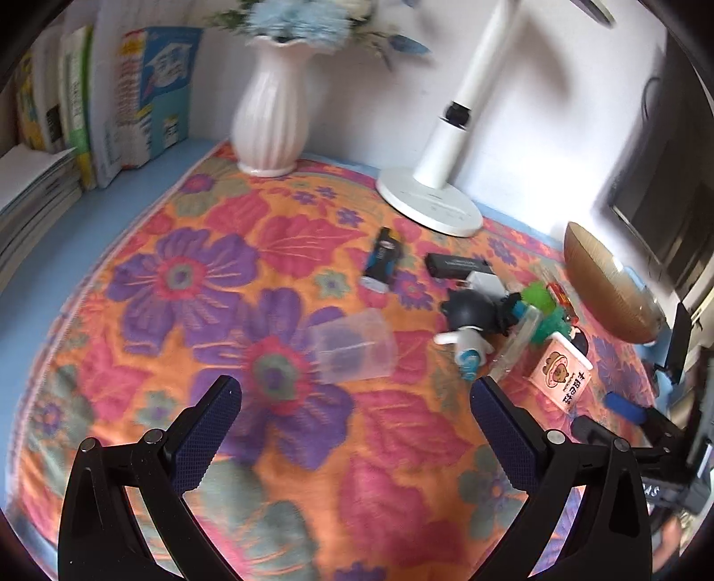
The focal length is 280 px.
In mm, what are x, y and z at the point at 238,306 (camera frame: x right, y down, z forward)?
(-73, 5, 164)

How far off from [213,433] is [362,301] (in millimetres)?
141

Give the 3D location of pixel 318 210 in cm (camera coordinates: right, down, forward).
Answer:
(-3.5, -8.8, 26.1)

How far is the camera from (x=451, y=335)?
7.34 inches

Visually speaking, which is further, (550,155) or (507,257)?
(550,155)

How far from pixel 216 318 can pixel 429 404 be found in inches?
5.59

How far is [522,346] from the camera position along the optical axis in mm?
170

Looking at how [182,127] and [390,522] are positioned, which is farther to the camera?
[182,127]

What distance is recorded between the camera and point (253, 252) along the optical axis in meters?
0.20

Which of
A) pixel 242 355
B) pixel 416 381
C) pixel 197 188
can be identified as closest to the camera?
pixel 242 355

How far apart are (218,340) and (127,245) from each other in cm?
12.6

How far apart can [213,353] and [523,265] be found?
0.37m

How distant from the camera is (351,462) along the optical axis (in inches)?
4.85

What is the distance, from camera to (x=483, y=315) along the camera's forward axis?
18.5 centimetres

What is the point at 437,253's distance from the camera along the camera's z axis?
0.903ft

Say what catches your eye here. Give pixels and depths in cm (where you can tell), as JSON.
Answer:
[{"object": "blue-black packet", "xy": [382, 259], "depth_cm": 22.4}, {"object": "pink carton", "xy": [563, 373], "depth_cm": 16.8}, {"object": "white vase", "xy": [270, 121], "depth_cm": 23.7}, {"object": "green toy", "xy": [542, 309]}, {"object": "black bar", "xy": [460, 265], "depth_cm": 25.1}, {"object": "clear plastic cup", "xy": [355, 351]}]

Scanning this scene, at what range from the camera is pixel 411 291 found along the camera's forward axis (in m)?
0.22

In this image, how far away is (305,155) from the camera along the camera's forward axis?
358 millimetres
